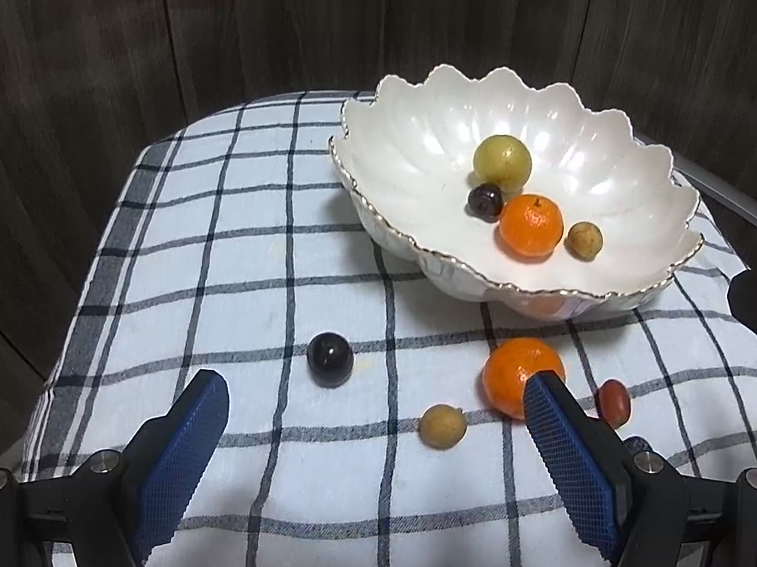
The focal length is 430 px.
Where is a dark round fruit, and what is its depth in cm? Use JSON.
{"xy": [328, 353], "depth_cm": 21.8}
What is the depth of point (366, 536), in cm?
16.7
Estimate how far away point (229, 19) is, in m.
0.505
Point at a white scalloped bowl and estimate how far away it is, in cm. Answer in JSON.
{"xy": [401, 155], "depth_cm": 35.5}
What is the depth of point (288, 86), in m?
0.660
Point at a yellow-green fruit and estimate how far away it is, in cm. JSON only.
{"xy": [502, 161], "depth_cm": 30.9}
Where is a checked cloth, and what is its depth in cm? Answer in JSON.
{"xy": [332, 554], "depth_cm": 15.9}
